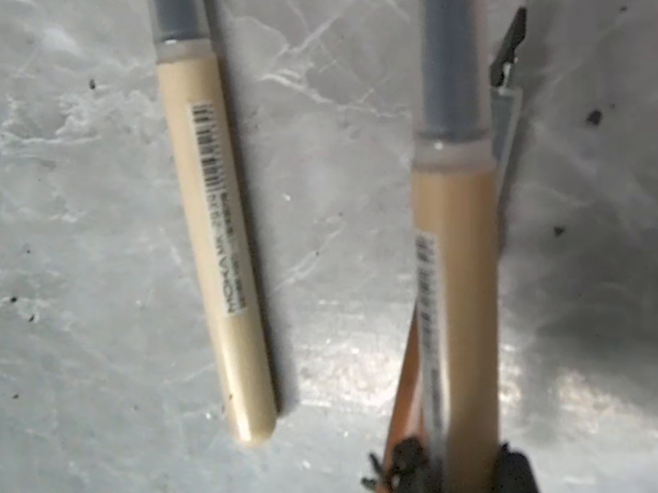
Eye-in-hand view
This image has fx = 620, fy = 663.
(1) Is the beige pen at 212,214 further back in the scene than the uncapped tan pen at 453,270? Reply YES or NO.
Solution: YES
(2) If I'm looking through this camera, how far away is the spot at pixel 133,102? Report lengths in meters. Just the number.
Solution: 0.150
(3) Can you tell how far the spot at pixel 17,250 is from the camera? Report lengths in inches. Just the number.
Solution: 7.1
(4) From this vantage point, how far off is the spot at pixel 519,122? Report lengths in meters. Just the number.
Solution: 0.111
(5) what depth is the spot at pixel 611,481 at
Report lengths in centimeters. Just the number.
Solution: 12.3
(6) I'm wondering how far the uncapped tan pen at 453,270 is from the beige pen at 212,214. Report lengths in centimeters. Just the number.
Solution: 7.2
